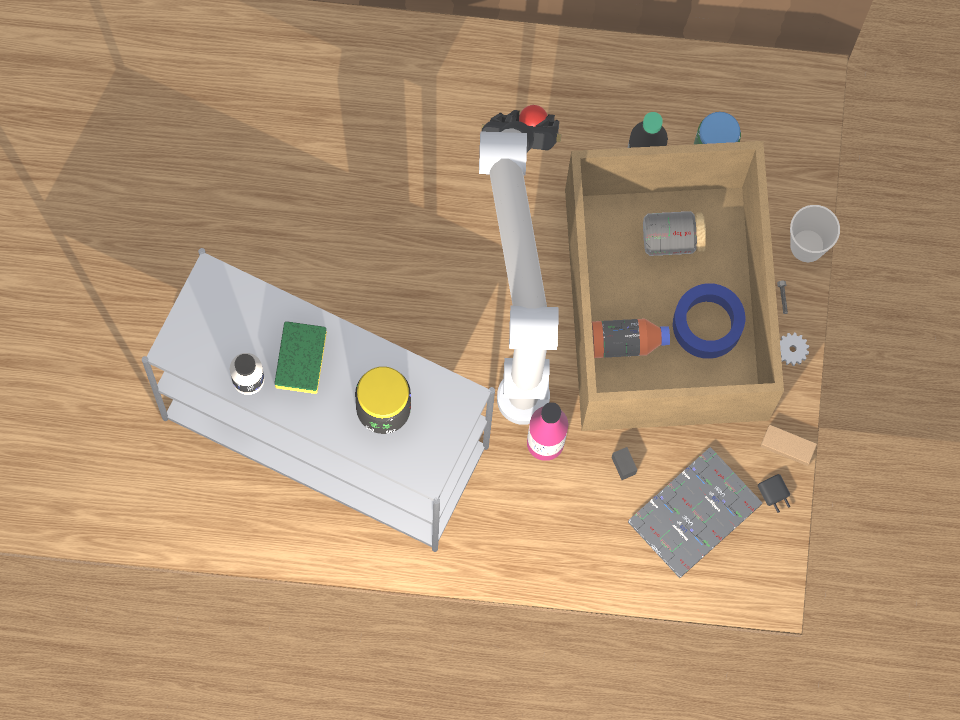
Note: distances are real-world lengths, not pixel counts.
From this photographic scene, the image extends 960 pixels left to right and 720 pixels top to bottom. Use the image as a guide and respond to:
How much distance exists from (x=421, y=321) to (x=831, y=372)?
114.3 cm

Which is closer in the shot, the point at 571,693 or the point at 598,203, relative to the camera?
the point at 598,203

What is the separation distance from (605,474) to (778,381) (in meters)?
0.351

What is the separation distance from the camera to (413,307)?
5.319m

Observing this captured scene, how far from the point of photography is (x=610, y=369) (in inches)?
208.63

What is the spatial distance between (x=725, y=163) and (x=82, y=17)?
108.4 centimetres

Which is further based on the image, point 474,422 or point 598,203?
point 598,203

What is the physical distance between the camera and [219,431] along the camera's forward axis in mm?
5249

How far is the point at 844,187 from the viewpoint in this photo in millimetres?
6255

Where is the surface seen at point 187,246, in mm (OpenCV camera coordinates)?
(-471, -183, 5334)

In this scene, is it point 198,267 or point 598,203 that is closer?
point 198,267

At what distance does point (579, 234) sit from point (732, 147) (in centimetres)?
27.8

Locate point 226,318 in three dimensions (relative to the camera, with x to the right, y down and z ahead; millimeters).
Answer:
(-374, -61, 4883)

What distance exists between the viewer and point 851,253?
6226 mm

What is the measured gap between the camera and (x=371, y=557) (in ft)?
17.146

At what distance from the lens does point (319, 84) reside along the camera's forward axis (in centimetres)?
540.0

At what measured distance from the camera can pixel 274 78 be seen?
5.401 m
